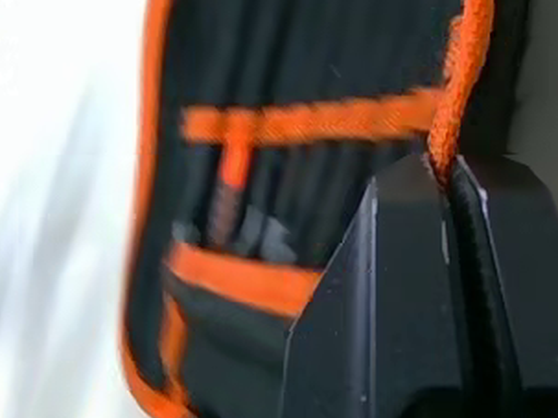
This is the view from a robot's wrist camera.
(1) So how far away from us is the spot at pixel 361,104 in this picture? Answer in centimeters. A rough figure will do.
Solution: About 15 cm
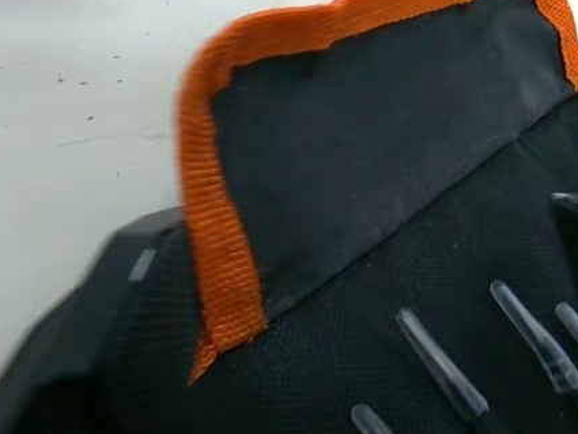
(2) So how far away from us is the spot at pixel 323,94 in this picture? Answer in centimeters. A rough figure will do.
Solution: About 12 cm
